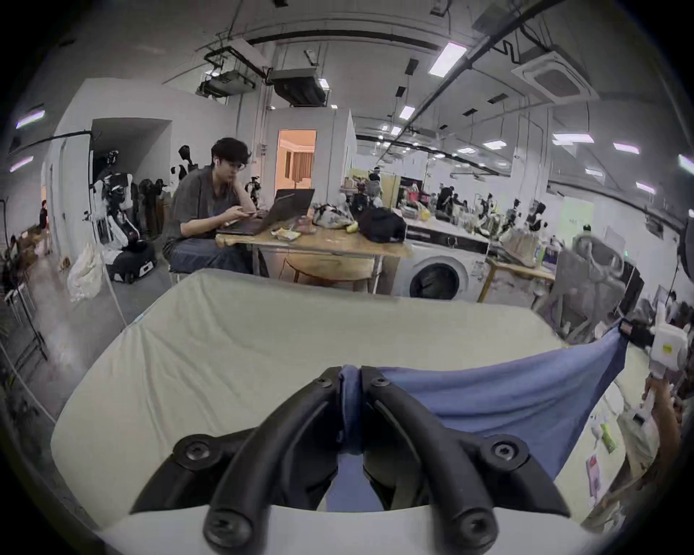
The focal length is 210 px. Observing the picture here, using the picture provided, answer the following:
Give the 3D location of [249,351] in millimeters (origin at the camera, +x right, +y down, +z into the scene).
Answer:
(-277, 207, 521)

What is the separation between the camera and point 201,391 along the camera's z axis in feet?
1.198

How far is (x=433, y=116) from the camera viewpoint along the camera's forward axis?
546.1 cm

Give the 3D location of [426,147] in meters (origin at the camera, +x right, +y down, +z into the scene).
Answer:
(2.865, -4.754, 6.164)

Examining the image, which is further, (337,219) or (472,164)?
(472,164)

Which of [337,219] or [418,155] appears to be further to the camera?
[418,155]

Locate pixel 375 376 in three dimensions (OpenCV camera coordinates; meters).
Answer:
(0.014, 0.049, 0.094)

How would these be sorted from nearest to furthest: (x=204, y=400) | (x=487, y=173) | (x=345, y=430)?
(x=345, y=430)
(x=204, y=400)
(x=487, y=173)

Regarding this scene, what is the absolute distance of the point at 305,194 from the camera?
122.4cm

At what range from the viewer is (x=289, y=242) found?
90.1 cm

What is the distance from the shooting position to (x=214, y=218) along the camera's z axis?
0.939 metres

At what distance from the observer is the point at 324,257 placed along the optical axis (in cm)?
155.5

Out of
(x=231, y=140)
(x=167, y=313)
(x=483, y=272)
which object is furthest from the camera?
(x=483, y=272)

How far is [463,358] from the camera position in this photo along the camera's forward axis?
0.591m

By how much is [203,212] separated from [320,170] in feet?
16.200

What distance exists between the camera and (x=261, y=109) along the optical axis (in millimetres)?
3941

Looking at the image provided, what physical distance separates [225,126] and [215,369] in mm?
5950

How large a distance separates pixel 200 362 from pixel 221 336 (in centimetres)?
11.3

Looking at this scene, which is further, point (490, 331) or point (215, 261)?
point (215, 261)

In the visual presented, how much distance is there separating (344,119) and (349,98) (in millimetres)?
1416

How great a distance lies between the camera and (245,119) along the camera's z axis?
12.723 feet

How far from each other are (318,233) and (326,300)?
41.4 cm

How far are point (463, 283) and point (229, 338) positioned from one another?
1336 millimetres
